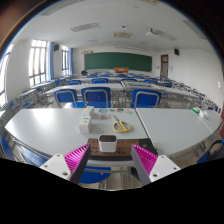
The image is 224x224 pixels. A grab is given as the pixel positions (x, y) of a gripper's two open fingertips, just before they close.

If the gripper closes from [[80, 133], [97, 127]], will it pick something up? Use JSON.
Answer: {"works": false, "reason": "slips"}

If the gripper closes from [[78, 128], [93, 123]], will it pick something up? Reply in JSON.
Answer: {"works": true}

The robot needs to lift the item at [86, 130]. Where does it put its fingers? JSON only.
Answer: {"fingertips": [[77, 124], [95, 126]]}

